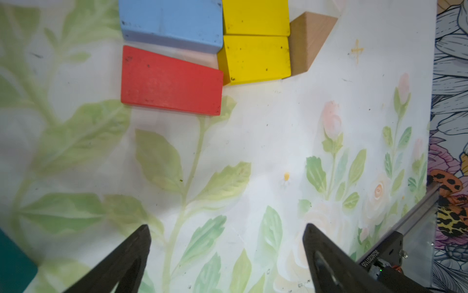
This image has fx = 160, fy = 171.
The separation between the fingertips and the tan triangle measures 150mm.
